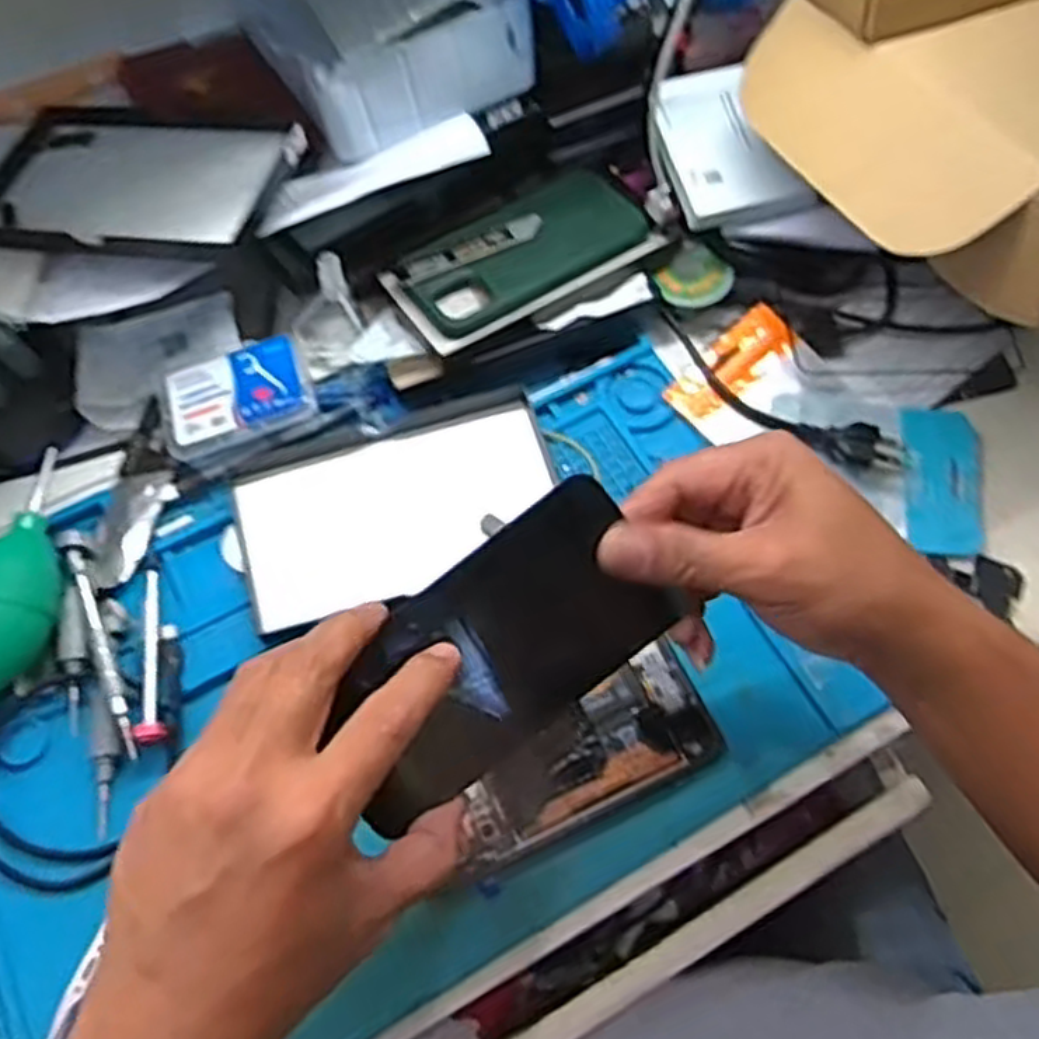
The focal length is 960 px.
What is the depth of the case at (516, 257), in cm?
58.8
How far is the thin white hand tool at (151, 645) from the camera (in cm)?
49.7
